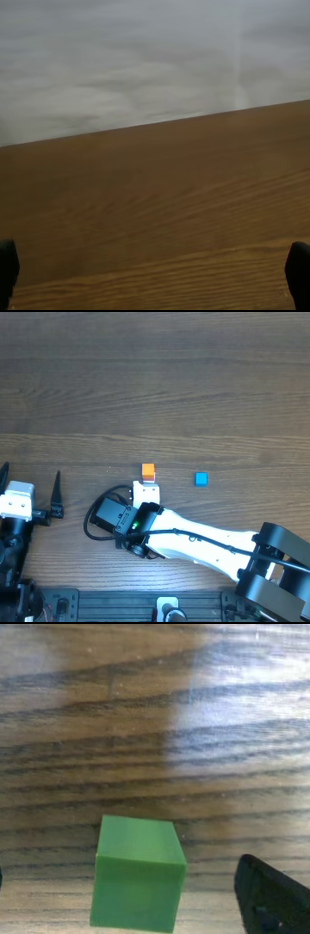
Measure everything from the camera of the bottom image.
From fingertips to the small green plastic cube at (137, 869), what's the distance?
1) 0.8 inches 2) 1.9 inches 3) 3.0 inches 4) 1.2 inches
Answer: 1
